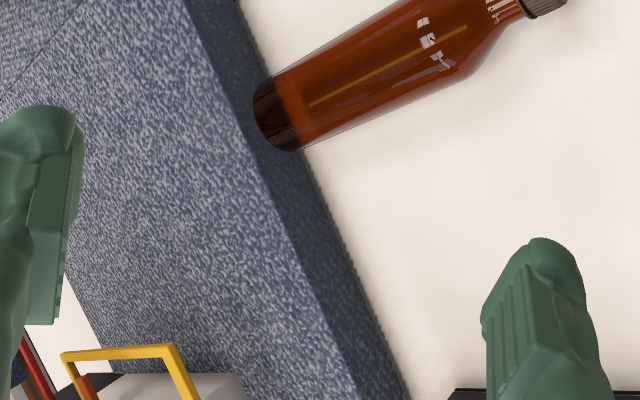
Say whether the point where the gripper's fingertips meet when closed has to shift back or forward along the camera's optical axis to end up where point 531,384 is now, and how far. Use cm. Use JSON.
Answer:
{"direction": "back", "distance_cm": 2.7}

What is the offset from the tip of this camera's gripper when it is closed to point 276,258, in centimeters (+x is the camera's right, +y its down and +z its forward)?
(-3.1, 4.2, 32.8)

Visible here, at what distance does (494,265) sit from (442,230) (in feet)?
0.146

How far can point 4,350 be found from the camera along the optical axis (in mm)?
72

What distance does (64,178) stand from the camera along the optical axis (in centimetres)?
10.3

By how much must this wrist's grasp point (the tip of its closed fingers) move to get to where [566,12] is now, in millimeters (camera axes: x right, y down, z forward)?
(143, -111, 179)

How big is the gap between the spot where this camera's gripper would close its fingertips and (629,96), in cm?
25.5

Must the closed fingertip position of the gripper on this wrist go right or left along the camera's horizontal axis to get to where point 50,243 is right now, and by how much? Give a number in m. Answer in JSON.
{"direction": "left", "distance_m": 0.039}

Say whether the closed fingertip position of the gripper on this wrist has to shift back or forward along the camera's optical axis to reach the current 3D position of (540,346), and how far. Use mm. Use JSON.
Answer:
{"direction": "back", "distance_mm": 31}

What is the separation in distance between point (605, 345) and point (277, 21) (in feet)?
1.095

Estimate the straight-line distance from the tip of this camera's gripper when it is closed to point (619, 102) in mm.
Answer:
255

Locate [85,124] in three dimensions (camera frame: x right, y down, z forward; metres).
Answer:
(-0.242, -0.078, 0.579)

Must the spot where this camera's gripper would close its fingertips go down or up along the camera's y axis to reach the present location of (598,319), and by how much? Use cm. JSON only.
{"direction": "down", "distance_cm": 7.2}

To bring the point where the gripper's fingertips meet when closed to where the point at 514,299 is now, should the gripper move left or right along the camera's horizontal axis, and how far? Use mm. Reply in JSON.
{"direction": "right", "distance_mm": 49}

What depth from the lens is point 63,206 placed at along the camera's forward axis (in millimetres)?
96

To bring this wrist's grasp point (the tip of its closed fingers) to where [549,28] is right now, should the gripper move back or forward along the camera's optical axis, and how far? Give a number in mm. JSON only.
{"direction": "forward", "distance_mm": 188}

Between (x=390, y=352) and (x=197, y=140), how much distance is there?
0.820 feet

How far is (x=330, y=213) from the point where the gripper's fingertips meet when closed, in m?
0.349

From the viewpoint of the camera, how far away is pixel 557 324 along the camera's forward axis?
112mm

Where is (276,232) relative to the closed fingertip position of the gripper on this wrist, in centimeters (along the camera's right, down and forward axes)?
(-3.1, 2.0, 31.6)
